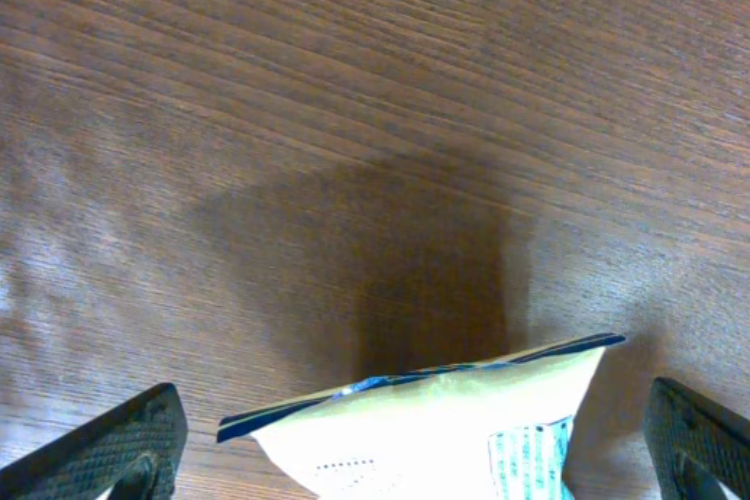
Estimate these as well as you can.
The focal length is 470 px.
Does the extended centerline of the gripper come within 2.5cm of the yellow snack bag at (432, 428)?

no

